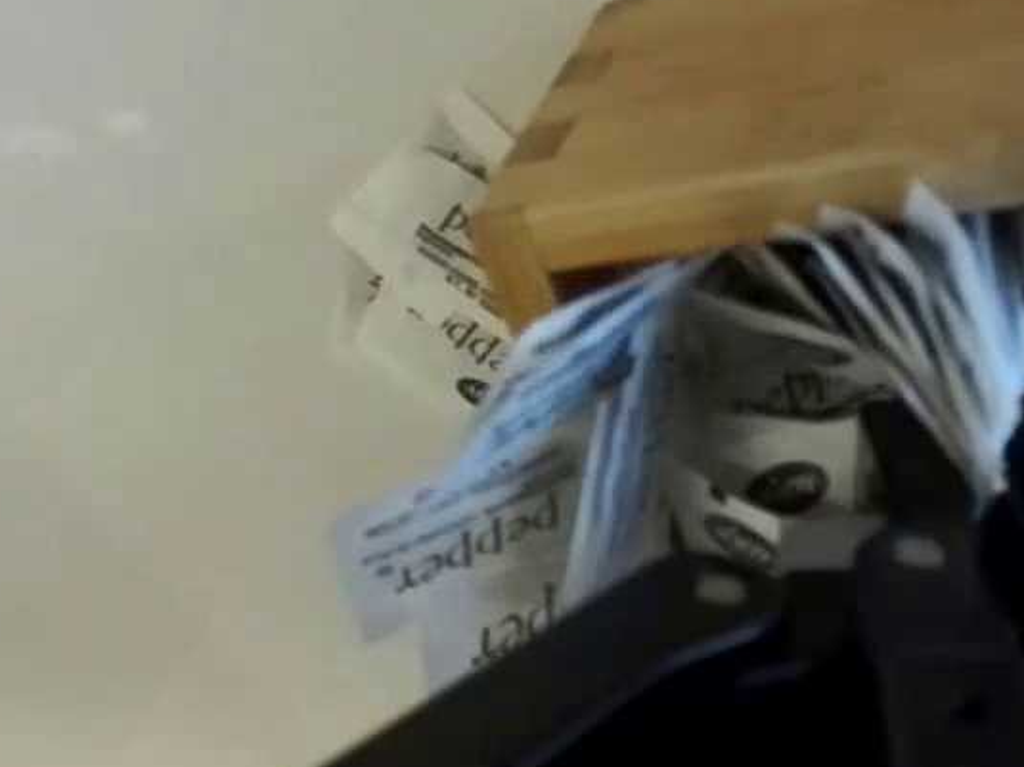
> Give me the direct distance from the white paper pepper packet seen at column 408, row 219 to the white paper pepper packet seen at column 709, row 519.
Straight line: 9 cm.
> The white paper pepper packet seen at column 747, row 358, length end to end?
It's 2 cm long.
